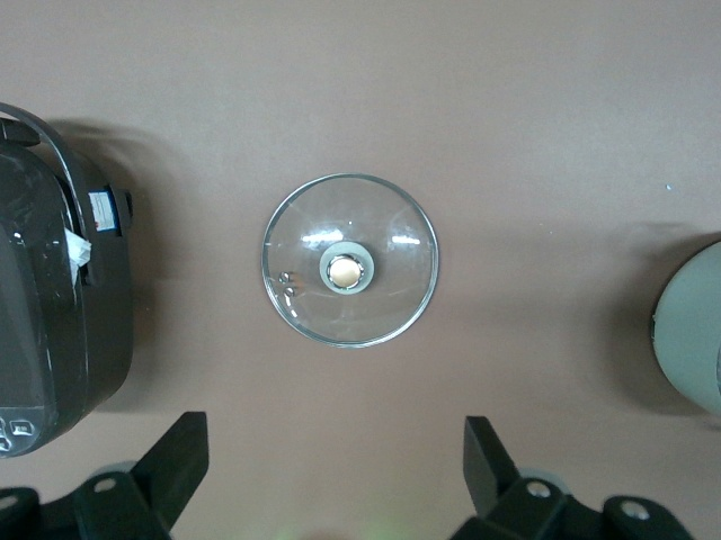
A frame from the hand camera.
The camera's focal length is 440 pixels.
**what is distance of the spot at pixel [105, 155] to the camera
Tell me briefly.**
Estimated at 58.2 cm.

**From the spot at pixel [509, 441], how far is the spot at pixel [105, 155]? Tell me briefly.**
~70.1 cm

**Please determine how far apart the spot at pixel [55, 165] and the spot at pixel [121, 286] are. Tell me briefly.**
Just about 16.2 cm.

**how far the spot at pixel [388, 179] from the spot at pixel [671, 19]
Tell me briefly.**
I get 39.3 cm.

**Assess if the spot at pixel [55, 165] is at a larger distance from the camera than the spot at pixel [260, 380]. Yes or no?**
No.

